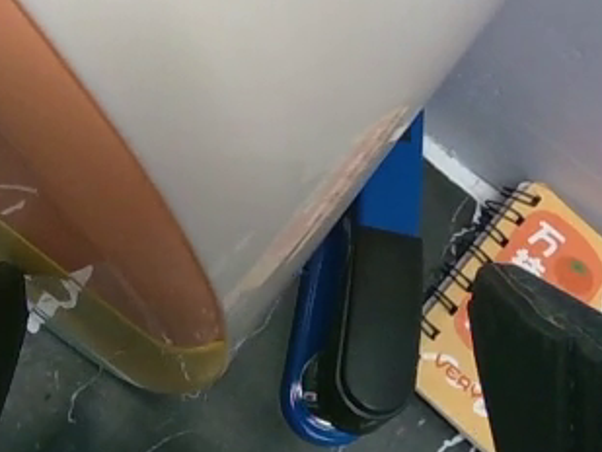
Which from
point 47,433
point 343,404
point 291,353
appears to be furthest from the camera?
point 291,353

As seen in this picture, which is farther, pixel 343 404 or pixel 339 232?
pixel 339 232

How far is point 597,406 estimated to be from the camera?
9.4cm

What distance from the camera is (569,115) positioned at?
289 mm

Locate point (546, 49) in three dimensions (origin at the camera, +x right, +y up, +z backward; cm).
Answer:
(8.7, 6.3, -27.0)

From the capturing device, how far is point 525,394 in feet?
0.39

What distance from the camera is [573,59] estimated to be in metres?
0.27

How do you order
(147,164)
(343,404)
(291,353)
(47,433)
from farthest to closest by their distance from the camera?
(291,353), (47,433), (343,404), (147,164)

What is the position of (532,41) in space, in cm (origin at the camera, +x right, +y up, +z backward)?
(8.3, 6.6, -27.2)

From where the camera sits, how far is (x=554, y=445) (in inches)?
4.26

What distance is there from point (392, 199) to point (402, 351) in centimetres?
5.5

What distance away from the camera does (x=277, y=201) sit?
0.11m

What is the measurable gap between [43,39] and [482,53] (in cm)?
24.6

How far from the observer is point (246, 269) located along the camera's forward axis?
0.374ft

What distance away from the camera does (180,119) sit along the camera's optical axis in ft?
0.28

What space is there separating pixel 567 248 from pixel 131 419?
18.8 cm

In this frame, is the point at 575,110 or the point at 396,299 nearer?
the point at 396,299

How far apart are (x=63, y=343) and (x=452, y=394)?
147mm

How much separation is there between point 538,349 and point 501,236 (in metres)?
0.21

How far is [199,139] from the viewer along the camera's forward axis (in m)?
0.09

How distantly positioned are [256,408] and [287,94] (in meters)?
0.21

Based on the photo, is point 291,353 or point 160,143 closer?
point 160,143

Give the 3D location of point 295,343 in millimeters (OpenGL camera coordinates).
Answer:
(-2, -44, -292)
